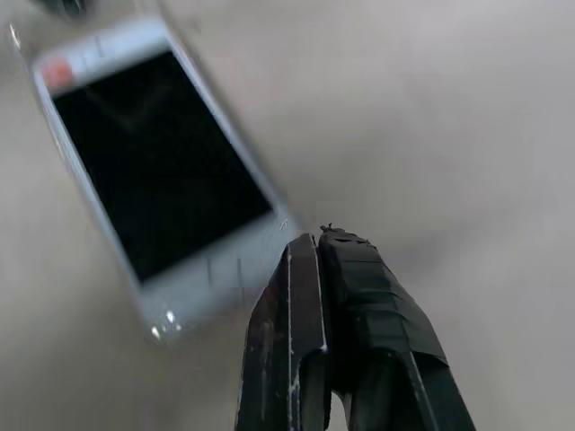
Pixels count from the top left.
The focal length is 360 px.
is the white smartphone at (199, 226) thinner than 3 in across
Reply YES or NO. YES.
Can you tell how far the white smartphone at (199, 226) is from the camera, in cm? 13
